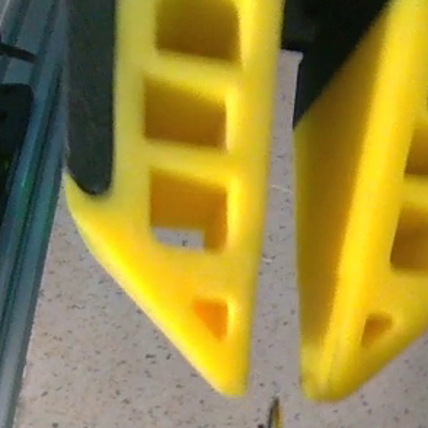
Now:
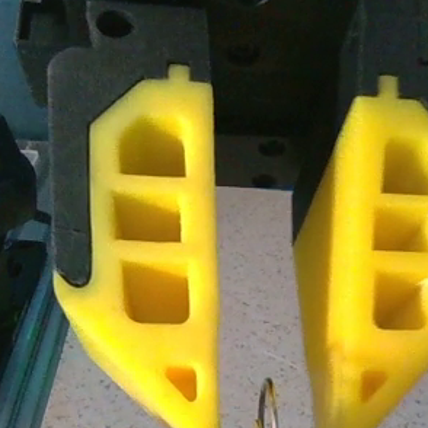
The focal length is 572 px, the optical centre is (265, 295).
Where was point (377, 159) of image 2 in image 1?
moved
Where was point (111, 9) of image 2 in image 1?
moved
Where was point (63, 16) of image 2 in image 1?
moved
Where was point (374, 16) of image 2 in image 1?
moved
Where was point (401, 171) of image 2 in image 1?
moved
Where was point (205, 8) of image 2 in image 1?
out of view
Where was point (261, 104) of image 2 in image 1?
moved
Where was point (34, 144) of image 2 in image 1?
out of view
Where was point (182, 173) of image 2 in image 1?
moved
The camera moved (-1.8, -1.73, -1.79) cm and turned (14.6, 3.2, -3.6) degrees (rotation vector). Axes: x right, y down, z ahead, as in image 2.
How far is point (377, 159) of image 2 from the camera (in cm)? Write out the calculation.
Same point in image 1: it moved, so can't triangulate
Estimated depth: about 9.8 cm
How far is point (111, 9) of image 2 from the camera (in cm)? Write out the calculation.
Same point in image 1: it moved, so can't triangulate
Estimated depth: about 9.8 cm
